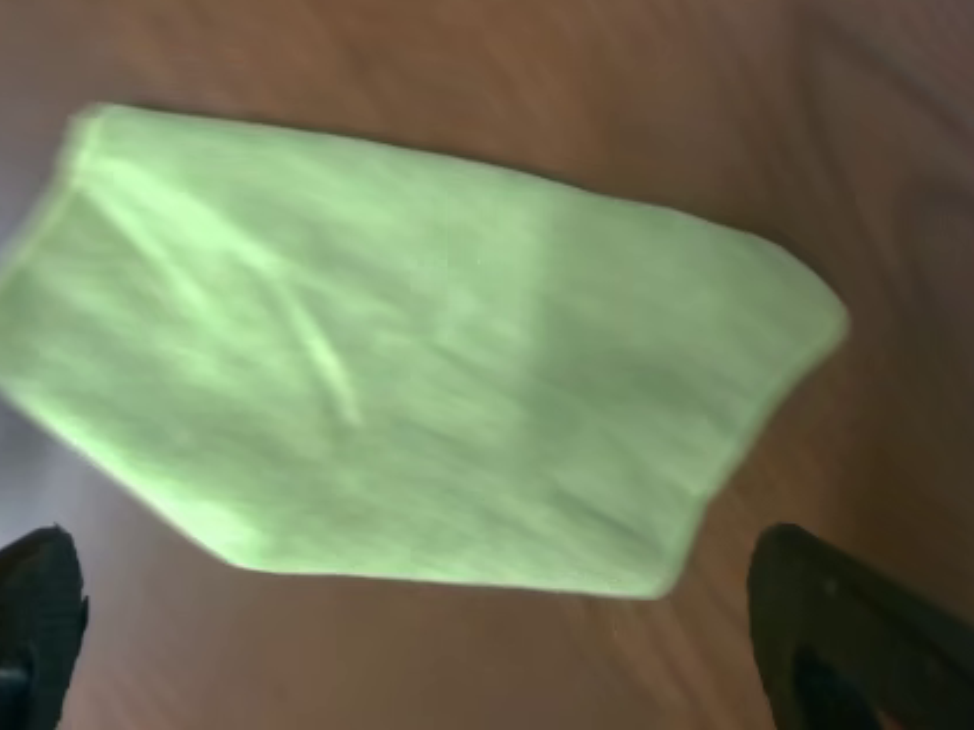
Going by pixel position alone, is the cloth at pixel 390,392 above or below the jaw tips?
Above
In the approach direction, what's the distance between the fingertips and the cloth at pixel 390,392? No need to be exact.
20 cm
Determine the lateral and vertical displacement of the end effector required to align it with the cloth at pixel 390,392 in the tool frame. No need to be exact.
Left: 1 cm and down: 9 cm
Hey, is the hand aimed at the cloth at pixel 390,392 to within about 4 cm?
No
